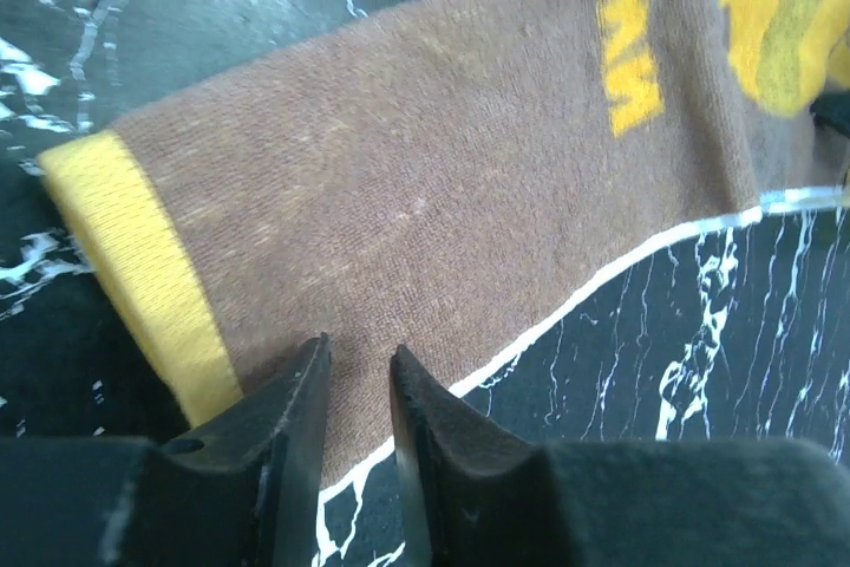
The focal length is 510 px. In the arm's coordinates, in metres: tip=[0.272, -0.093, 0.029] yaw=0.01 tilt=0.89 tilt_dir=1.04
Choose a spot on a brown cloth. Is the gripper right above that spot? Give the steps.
Brown cloth: at (405, 176)
Where the gripper would land: (338, 344)
Offset right in the picture: about 0.025 m
Offset up in the picture: about 0.052 m
Picture right, in the arm's axes = (cos(yaw), sin(yaw)) = (cos(0.01), sin(0.01)) = (1.000, 0.010)
Picture up, in the arm's axes = (-sin(yaw), cos(yaw)) = (-0.010, 1.000)
Move = offset right * picture right + offset up * picture up = 0.025 * (1.000, 0.010) + 0.052 * (-0.010, 1.000) = (0.024, 0.052) m
Target = tip + move = (0.272, -0.093) + (0.024, 0.052) = (0.296, -0.041) m
Distance to move = sqrt(0.024^2 + 0.052^2) = 0.057 m
Lined up (within 0.02 m)? 0.057 >= 0.02, so no
